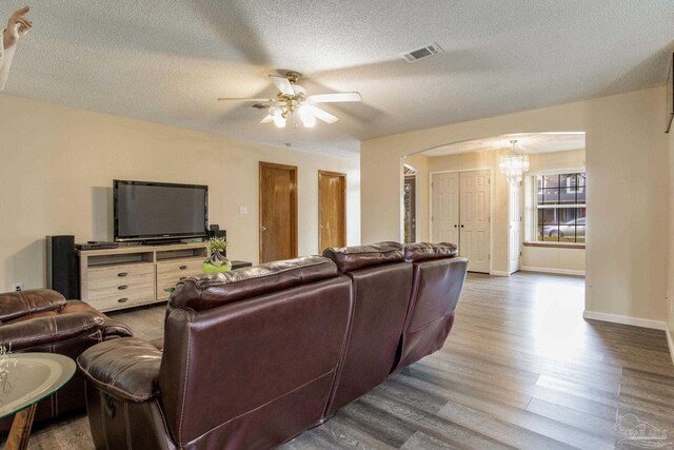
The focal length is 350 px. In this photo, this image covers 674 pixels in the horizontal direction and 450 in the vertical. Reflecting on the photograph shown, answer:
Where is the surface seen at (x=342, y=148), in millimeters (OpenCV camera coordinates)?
(106, -1408, 6422)

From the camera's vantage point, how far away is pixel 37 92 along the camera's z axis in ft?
11.6

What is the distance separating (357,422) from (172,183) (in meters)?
3.92

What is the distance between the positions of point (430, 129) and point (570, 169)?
3.40m

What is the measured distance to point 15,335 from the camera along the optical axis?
1658 millimetres

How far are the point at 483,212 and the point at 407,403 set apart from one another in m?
5.43

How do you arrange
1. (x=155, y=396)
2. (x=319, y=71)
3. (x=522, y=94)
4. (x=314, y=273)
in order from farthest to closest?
(x=522, y=94)
(x=319, y=71)
(x=314, y=273)
(x=155, y=396)

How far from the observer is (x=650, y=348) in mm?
2969

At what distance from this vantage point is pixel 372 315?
184 centimetres

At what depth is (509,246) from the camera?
6504 millimetres

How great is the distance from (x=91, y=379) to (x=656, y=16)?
11.9 ft

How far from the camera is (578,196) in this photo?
683 cm

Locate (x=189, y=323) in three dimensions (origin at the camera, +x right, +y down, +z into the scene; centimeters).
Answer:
(-46, 31, 110)

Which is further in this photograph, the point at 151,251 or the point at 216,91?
the point at 151,251

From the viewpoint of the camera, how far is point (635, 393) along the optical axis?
87.4 inches

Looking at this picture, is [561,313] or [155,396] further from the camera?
[561,313]

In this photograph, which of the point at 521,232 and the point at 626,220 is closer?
the point at 626,220

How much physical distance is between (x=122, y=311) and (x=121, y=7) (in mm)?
3364

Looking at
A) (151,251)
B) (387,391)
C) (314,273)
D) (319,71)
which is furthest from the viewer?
(151,251)

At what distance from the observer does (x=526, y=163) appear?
5637 mm

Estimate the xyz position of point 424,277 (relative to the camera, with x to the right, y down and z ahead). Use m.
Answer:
(0.53, 0.32, 2.11)

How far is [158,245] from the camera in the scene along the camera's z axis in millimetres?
4484

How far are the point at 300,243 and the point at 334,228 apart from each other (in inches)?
43.7
